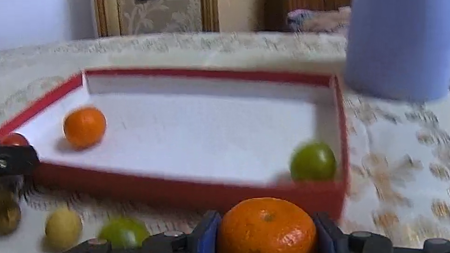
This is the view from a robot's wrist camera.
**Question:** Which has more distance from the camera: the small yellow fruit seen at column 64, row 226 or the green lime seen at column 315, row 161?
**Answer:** the green lime

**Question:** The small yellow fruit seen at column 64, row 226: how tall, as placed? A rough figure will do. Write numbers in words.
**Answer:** two centimetres

